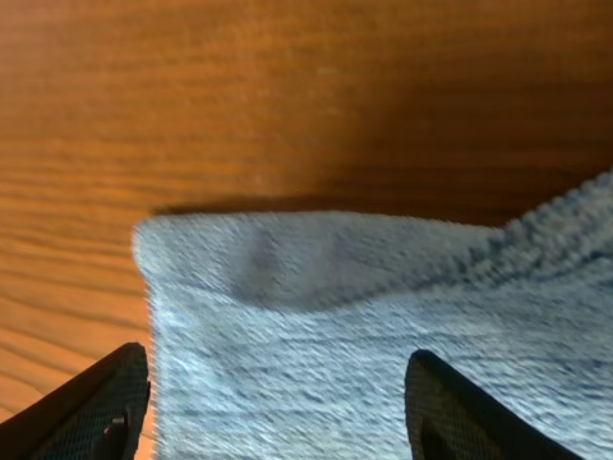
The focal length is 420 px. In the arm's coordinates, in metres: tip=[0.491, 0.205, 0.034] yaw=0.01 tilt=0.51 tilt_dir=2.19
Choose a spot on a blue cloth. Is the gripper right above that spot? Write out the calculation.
Blue cloth: pixel (303, 298)
Where the gripper would land: (314, 335)
Error right in the picture ≈ -0.004 m
Error up in the picture ≈ 0.012 m
Picture right, in the arm's axes = (cos(yaw), sin(yaw)) = (cos(0.01), sin(0.01)) = (1.000, 0.010)
Picture up, in the arm's axes = (-sin(yaw), cos(yaw)) = (-0.010, 1.000)
Move = error right · picture right + error up · picture up = -0.004 · (1.000, 0.010) + 0.012 · (-0.010, 1.000) = (-0.004, 0.012) m
Target = tip + move = (0.491, 0.205) + (-0.004, 0.012) = (0.487, 0.217) m
Distance to move = √((-0.004)² + 0.012²) = 0.013 m
Lined up (within 0.02 m)? 0.013 < 0.02, so yes
